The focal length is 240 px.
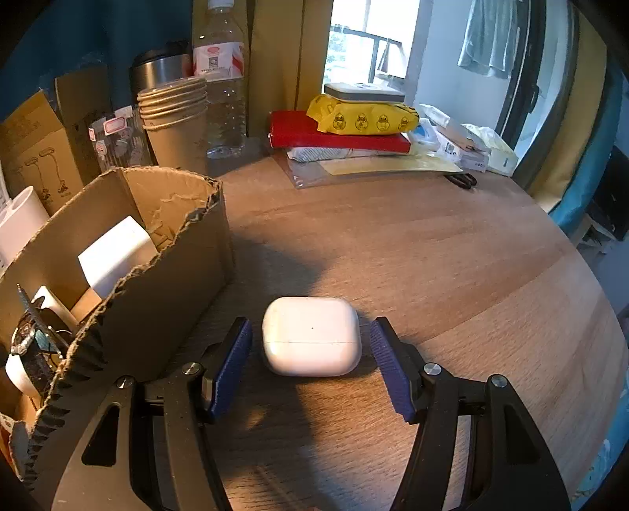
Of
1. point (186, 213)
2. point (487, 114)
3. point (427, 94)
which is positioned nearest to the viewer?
point (186, 213)

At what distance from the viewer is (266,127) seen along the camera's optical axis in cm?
32.5

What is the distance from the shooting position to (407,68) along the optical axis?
1454mm

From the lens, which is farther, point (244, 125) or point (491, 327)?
point (244, 125)

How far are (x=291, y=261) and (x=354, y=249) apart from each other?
4.9 cm

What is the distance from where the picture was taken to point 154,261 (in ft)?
0.27

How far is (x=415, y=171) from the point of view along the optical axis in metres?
0.28

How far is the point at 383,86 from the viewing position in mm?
255

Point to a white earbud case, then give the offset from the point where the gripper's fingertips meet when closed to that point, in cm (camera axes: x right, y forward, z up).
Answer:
[311, 334], offset (-0.1, -1.5, -0.1)

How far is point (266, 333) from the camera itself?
0.377 feet

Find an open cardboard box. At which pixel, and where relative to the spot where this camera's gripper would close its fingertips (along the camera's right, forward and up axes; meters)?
[169,283], offset (-0.065, -0.033, 0.025)

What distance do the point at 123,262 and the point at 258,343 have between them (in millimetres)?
104

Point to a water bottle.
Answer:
[220,79]

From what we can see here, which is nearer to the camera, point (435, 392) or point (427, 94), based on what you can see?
point (435, 392)

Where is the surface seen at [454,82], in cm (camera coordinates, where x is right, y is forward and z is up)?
(130.6, 147.8, 159.2)

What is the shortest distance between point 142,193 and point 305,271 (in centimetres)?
14.2

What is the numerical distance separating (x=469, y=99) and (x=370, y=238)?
7.532ft

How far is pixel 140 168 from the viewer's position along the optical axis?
5.39 inches

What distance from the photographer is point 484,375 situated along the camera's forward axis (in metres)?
0.12

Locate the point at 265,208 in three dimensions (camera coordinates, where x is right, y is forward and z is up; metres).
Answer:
(-0.041, 0.215, 0.045)
